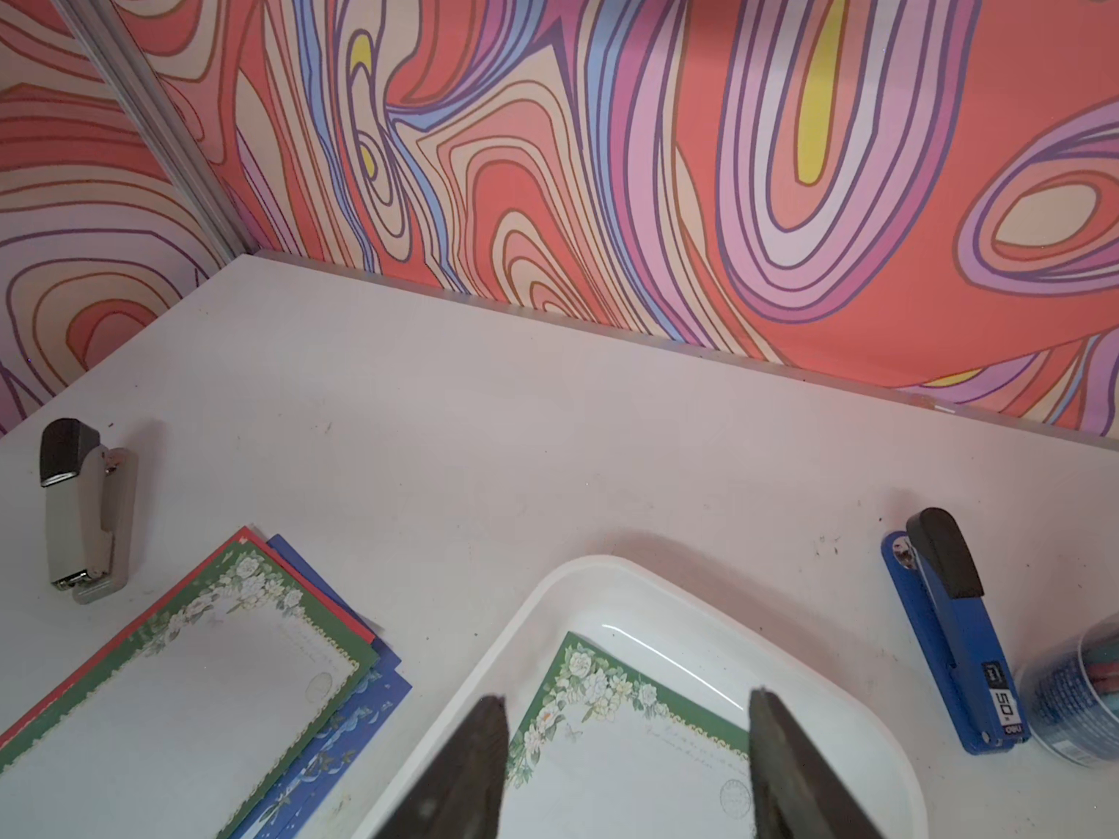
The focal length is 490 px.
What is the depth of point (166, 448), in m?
0.48
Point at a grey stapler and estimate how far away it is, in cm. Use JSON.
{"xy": [85, 511], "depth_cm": 40.0}
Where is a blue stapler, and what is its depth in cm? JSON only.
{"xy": [958, 632], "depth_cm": 34.9}
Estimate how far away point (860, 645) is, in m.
0.38
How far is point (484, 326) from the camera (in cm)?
59.3
